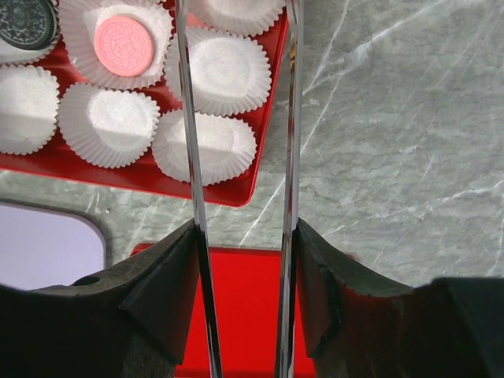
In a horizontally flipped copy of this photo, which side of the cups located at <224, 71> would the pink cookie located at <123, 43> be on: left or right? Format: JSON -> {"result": "right"}
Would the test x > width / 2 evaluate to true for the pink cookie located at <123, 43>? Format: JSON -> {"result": "no"}
